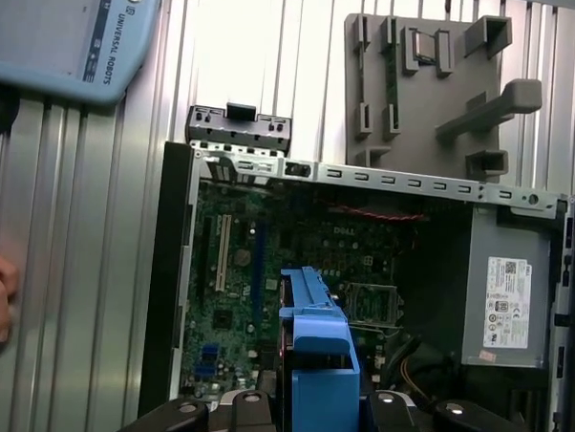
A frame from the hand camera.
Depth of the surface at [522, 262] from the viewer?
Around 32.8 cm
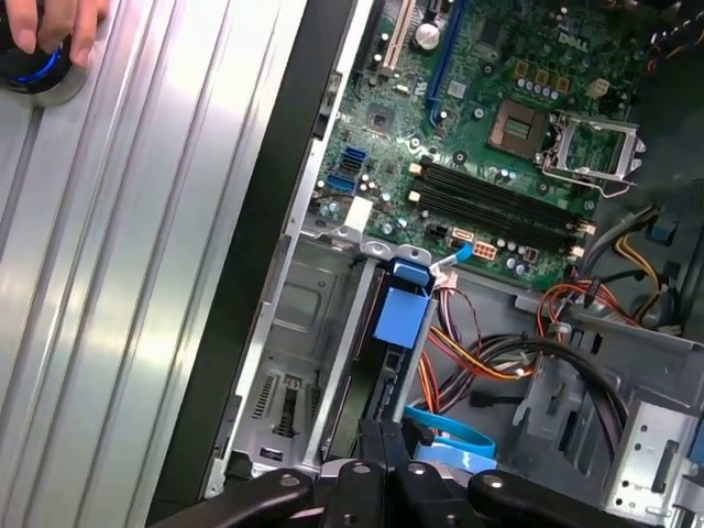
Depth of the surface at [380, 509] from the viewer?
Around 9.1 cm
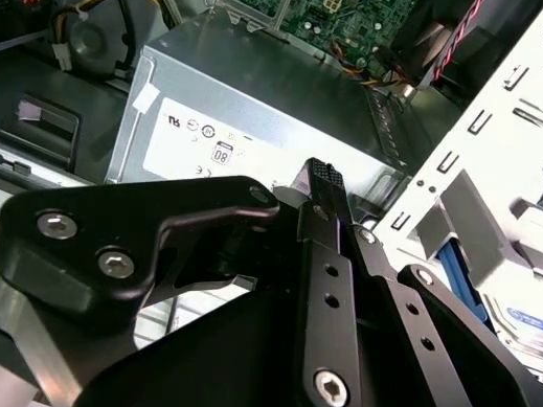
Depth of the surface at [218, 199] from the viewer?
Around 10.4 cm
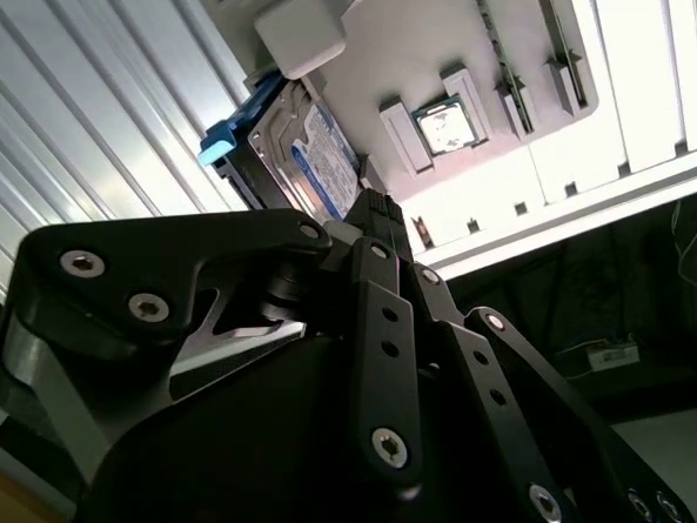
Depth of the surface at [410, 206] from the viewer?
Around 37.9 cm
